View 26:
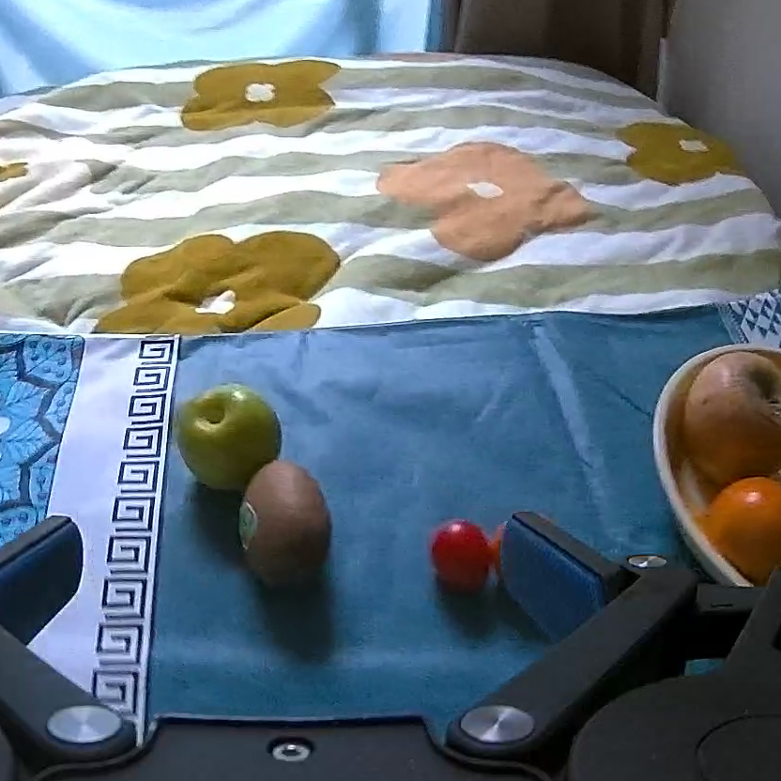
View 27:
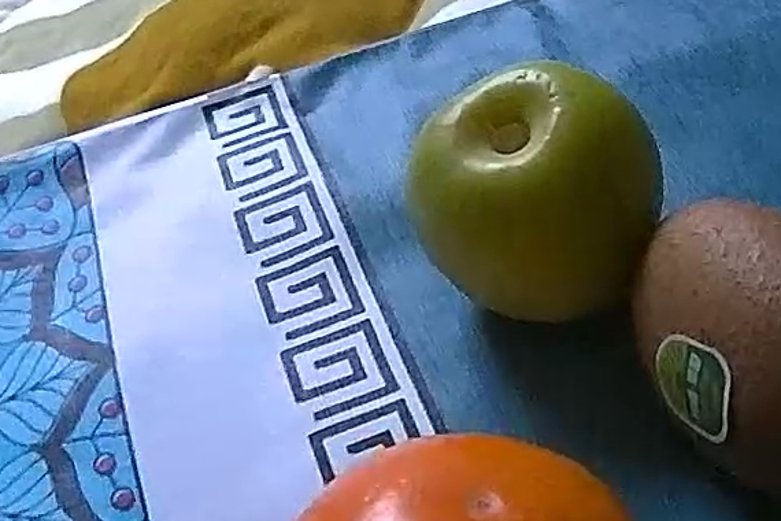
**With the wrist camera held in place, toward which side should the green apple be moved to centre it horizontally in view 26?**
right

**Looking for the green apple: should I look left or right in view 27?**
right

